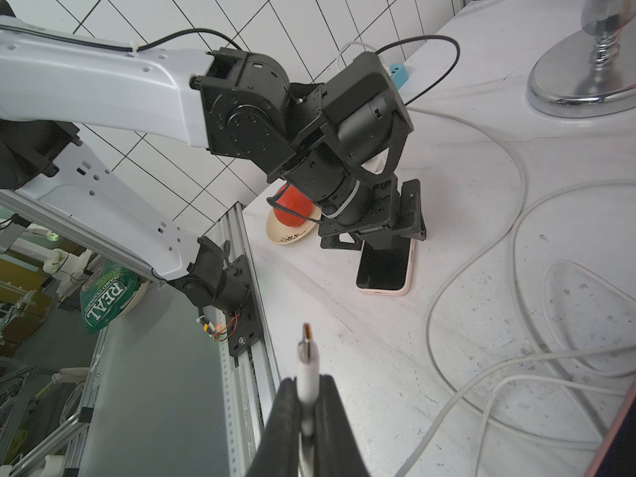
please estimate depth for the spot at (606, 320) approximately 24.5 cm
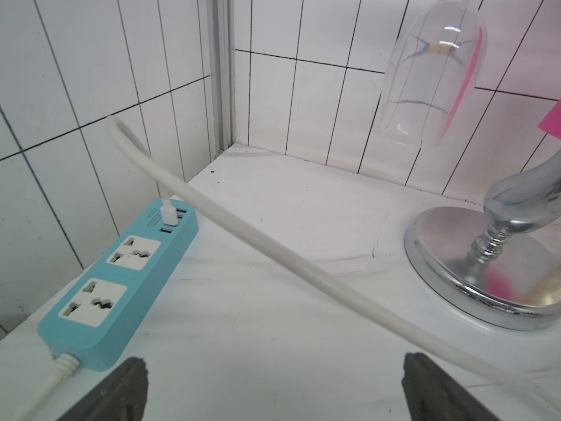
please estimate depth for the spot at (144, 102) approximately 32.7 cm
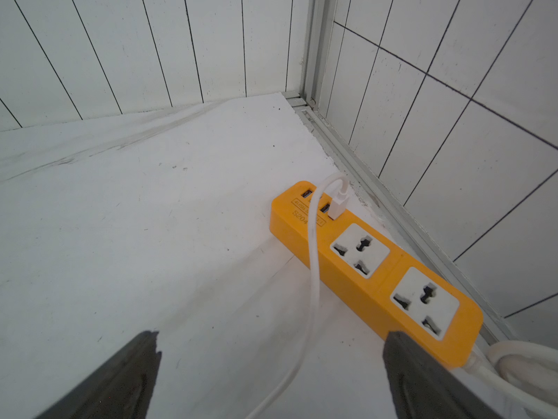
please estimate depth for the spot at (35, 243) approximately 20.7 cm
